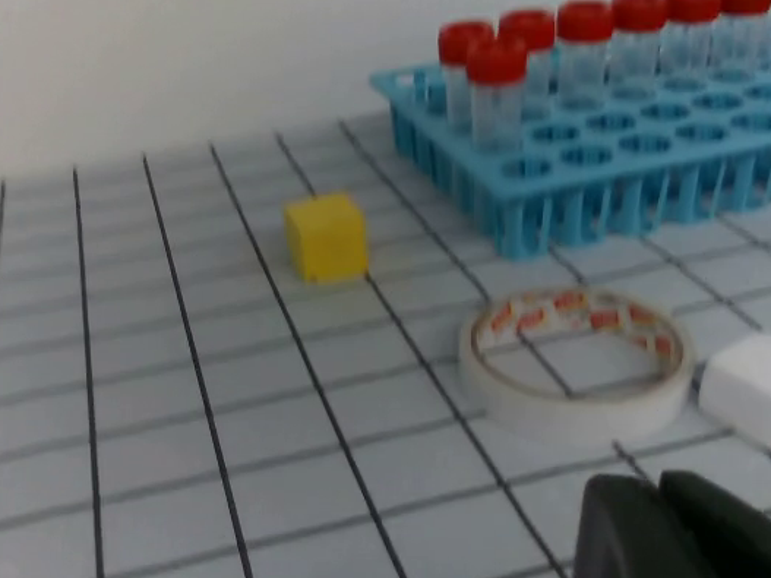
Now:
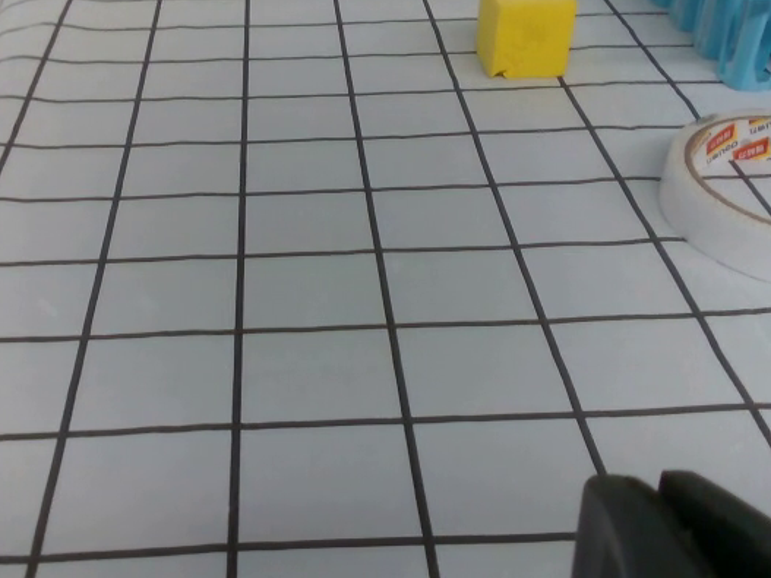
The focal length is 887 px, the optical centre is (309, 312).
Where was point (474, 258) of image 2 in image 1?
[309, 463]
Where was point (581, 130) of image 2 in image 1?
[389, 323]
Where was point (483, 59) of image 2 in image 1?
[297, 269]
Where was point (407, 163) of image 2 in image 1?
[241, 378]
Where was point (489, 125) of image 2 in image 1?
[309, 329]
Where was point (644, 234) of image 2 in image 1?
[450, 415]
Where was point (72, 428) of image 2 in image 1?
out of view
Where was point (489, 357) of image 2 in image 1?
[331, 562]
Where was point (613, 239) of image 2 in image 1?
[426, 423]
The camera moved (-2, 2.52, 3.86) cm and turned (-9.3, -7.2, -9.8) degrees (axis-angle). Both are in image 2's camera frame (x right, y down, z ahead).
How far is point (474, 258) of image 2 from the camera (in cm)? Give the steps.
Same point in image 1: (309, 463)
Lens distortion: small
Corrected for the turn = (309, 463) rotated by (9.3, 7.2, 9.8) degrees = (407, 326)
Disparity in y = 326 - 258 = 68 px
Pixels from centre = 326 - 312 = 14 px
Depth = (focal length * move down - pixels from centre * move ahead) / disparity = (887 * 2.52 - 14 * 3.86) / 68 = (2235.24 - 54.04) / 68 = 2181.2 / 68 = 32.1 cm
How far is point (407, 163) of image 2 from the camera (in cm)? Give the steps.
Same point in image 1: (241, 378)
Lens distortion: small
Corrected for the turn = (241, 378) rotated by (9.3, 7.2, 9.8) degrees = (354, 231)
Disparity in y = 231 - 163 = 68 px
Pixels from centre = 231 - 312 = -81 px
Depth = (focal length * move down - pixels from centre * move ahead) / disparity = (887 * 2.52 - (-81) * 3.86) / 68 = (2235.24 - (-312.66)) / 68 = 2547.9 / 68 = 37.5 cm
